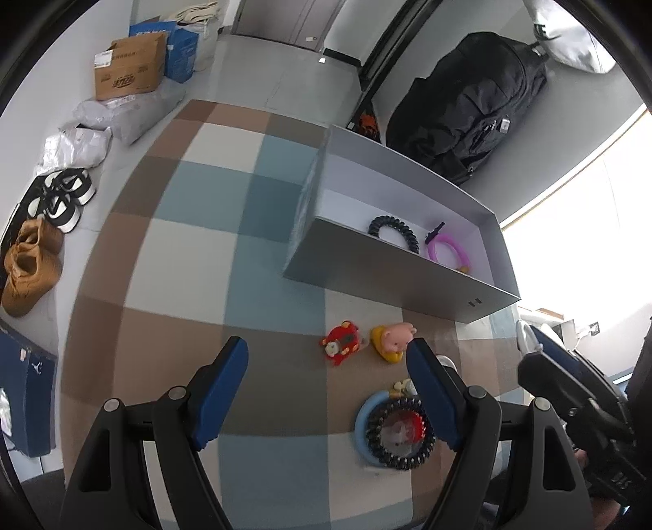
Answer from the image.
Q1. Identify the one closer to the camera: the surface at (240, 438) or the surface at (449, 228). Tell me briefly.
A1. The surface at (240, 438).

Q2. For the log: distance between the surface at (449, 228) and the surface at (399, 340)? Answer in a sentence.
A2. It comes to 14.4 centimetres.

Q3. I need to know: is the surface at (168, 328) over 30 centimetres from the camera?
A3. no

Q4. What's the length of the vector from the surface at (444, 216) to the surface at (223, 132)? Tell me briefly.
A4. Around 23.0 centimetres.

